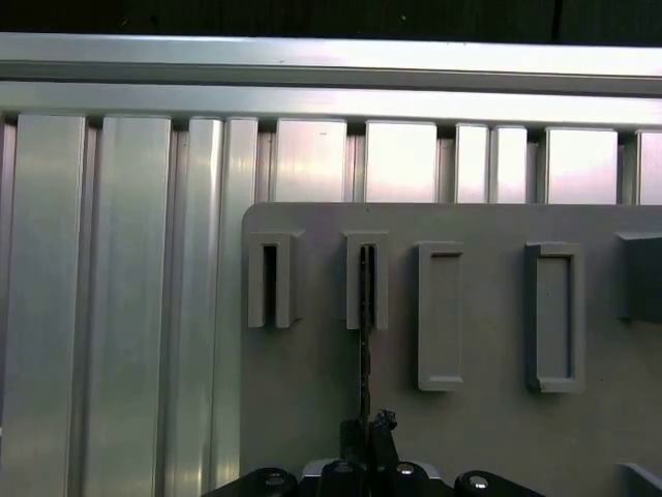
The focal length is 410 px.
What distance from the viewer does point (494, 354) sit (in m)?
0.172

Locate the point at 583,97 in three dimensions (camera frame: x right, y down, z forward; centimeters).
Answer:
(11.2, -6.9, 17.8)

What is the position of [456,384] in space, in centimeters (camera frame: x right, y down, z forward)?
(5.0, 5.1, 15.9)

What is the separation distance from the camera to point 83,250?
0.592 ft

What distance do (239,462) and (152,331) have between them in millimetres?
68

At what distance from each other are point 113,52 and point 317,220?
0.386ft

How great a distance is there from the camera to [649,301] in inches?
6.16

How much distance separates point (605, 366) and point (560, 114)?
0.109 meters

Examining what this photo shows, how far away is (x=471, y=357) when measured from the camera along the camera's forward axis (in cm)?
17.2

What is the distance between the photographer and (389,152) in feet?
0.586

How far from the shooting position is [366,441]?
14.3 centimetres

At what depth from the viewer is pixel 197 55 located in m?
0.179

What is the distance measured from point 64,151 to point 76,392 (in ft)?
0.353

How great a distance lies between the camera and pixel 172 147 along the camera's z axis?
182 millimetres

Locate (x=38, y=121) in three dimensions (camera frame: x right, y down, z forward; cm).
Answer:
(-13.0, -5.9, 18.1)

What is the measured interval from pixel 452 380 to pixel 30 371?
183 mm

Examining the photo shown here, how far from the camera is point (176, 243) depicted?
18.0 centimetres

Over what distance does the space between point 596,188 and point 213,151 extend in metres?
0.168
